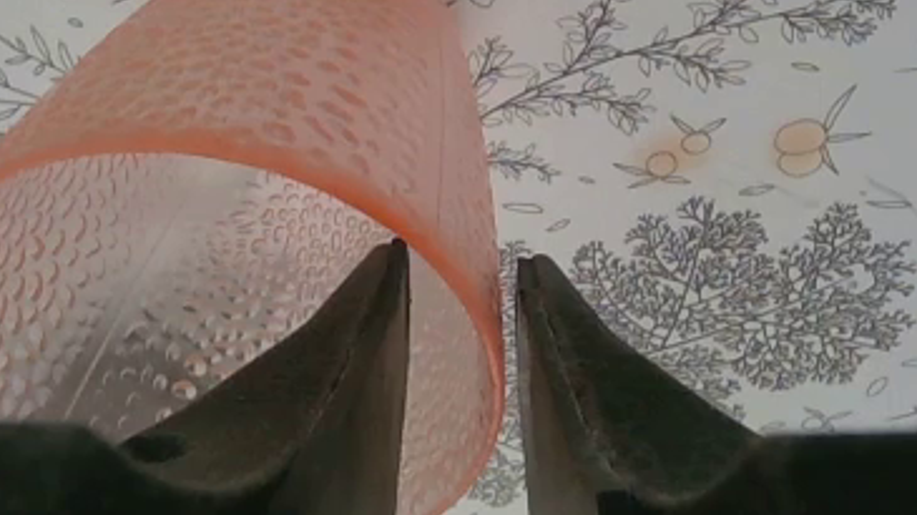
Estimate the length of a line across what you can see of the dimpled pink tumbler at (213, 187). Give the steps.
Real span ≈ 6.1 cm
Opposite edges: (5, 136), (495, 258)
Apparent span = √((495 - 5)² + (258 - 136)²) = 505 px
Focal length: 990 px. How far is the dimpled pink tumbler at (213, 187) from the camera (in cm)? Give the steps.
Distance from the camera = focal length · real span / apparent span = 990 · 6.1 / 505 = 12.0 cm
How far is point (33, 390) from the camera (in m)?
0.142
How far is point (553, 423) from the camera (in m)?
0.098
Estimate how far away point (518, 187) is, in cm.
22.6
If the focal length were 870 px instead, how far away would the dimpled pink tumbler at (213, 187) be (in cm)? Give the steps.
Distance from the camera = focal length · real span / apparent span = 870 · 6.1 / 505 = 10.5 cm
